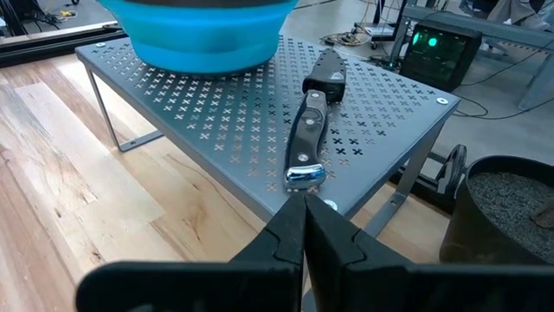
Q: What's nearer the camera in this picture, pixel <239, 190> or pixel <289, 109>?
A: Of the two, pixel <239, 190> and pixel <289, 109>, the one nearest the camera is pixel <239, 190>.
Q: Which sits in front relative to the camera, pixel <411, 123> or pixel <480, 130>?
A: Of pixel <411, 123> and pixel <480, 130>, the shallower in depth is pixel <411, 123>.
Q: Please tell me the depth of pixel <14, 127> as seen from the camera. A rough figure will do.
A: From where the picture was taken, pixel <14, 127> is about 402 mm away.
Q: Let me know the depth of pixel <363, 53>. A rough figure will do.
A: Pixel <363, 53> has a depth from the camera of 3185 mm.
Q: How much distance separates the camera from pixel <466, 100>? A rough figure will do.
A: The depth of pixel <466, 100> is 2365 mm.
